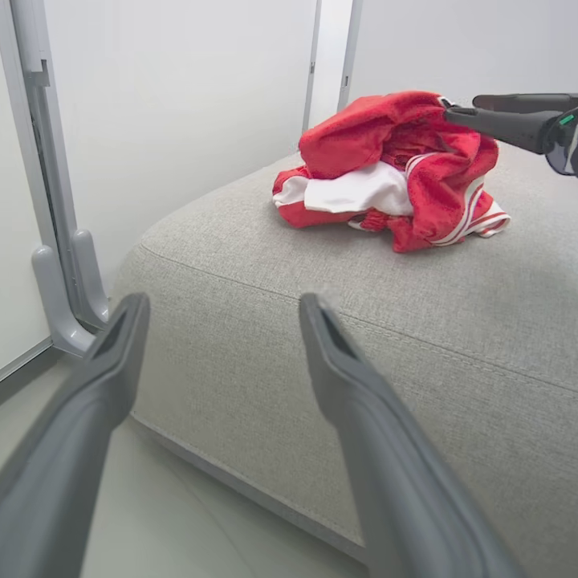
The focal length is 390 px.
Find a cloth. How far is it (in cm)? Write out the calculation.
Position in the image: (392, 129)
Endpoints: (373, 96), (398, 252)
Span in the image = sqrt((398 - 373)^2 + (252 - 96)^2) = 158 px
True span: about 13.4 cm
Distance = focal length * true span / span in the image = 390 * 13.4 / 158 = 33.1 cm
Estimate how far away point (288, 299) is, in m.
0.332
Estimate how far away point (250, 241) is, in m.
0.387
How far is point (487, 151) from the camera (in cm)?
33.5
